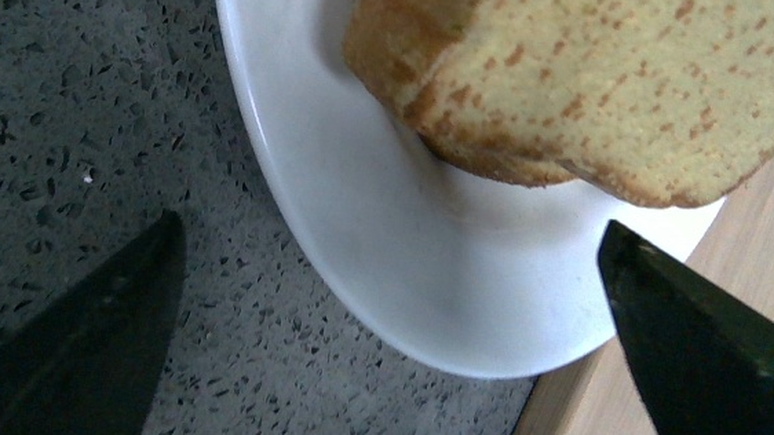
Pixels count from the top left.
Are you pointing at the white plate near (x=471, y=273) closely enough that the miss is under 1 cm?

no

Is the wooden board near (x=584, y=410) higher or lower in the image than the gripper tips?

lower

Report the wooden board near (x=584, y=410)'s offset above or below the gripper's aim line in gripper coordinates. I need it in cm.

down 10.5 cm

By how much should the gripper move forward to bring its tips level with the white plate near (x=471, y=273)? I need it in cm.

0.7 cm

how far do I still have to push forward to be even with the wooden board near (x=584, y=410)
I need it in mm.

34 mm

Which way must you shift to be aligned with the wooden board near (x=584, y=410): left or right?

right

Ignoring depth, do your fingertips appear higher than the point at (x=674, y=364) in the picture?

yes

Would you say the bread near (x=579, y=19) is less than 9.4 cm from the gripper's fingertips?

yes

